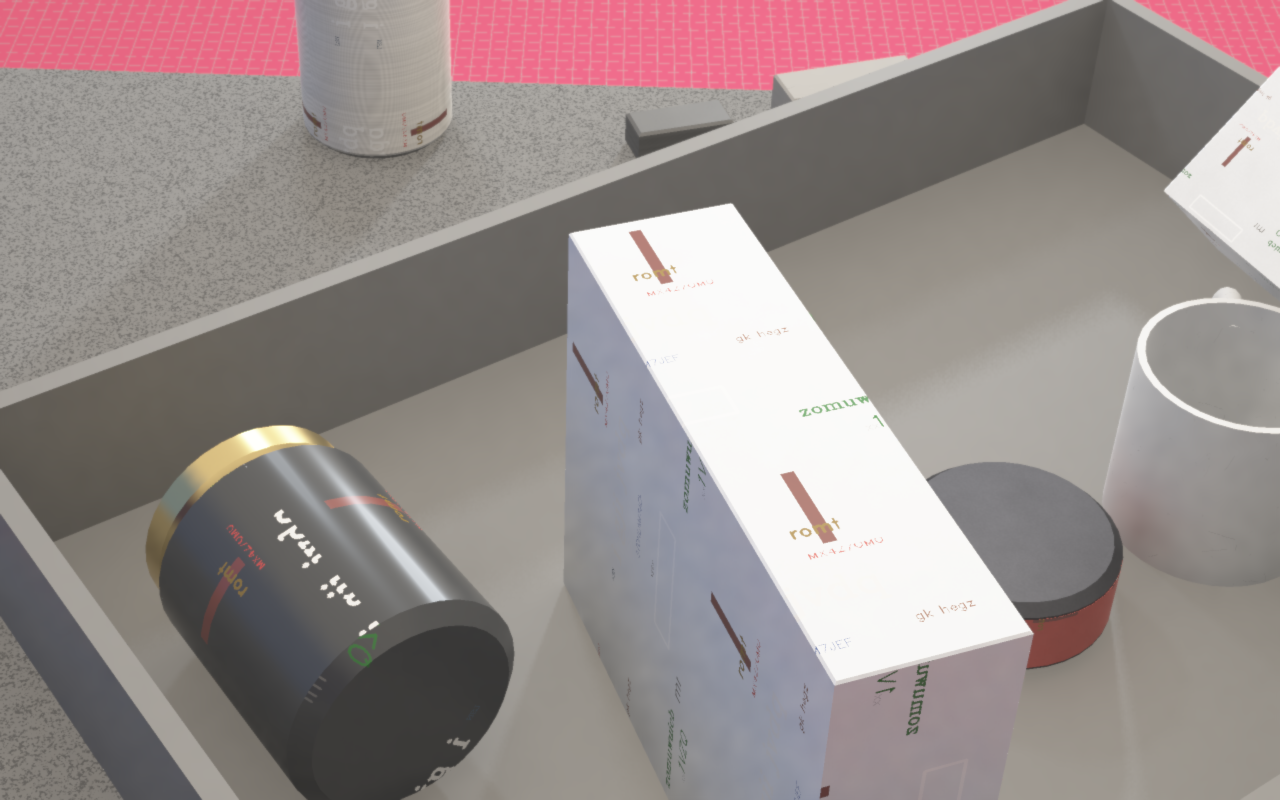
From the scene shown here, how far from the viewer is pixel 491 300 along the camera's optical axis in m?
0.899

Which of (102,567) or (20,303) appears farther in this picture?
(20,303)

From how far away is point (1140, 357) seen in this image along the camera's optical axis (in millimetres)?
812

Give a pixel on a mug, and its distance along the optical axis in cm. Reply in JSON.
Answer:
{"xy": [1193, 461], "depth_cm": 79.8}

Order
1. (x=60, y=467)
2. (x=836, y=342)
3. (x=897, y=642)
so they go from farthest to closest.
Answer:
(x=836, y=342) → (x=60, y=467) → (x=897, y=642)

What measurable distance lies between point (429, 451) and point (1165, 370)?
300 millimetres

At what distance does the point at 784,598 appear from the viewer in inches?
23.01

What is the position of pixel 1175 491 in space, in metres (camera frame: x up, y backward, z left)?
(-0.035, -0.810, -0.203)

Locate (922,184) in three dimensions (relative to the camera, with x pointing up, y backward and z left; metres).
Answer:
(0.105, -1.034, -0.137)

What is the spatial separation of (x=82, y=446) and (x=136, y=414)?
0.023m

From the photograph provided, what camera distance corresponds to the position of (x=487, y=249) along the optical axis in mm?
881

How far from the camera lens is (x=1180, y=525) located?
81.8 cm

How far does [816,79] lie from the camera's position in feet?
3.463

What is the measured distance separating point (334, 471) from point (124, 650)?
9.8 cm

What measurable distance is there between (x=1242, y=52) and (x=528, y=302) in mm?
1981

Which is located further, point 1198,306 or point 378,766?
point 1198,306

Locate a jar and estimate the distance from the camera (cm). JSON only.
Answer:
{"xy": [327, 616], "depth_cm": 68.5}

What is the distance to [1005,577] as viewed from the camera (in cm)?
77.9

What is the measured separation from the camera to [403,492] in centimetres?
85.6
